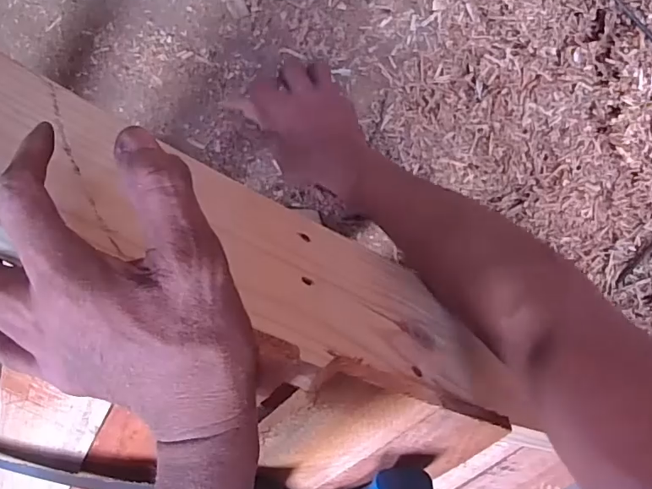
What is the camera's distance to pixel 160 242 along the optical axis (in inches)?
7.62

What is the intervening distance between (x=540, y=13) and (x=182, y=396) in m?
0.517

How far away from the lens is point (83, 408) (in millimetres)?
281

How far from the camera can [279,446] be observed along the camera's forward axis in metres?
0.315

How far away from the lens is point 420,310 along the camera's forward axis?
14.98 inches

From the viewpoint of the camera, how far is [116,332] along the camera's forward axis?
0.186 m

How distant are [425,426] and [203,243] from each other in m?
0.193

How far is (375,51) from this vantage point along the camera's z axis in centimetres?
56.6

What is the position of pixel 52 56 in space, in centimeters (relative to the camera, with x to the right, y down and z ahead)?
(-33.6, -21.4, 53.0)

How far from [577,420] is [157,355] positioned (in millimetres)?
197

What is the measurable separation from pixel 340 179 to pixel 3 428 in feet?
1.168

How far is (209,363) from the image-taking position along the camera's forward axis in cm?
19.7

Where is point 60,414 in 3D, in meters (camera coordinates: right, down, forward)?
(-0.171, 0.107, 0.285)

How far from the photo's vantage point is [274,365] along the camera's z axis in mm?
259

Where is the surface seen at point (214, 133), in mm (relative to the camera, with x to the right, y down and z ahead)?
(-139, -133, 616)

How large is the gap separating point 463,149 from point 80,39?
1.583ft

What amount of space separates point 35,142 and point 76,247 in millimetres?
60

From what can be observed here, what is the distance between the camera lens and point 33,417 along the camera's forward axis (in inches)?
11.34
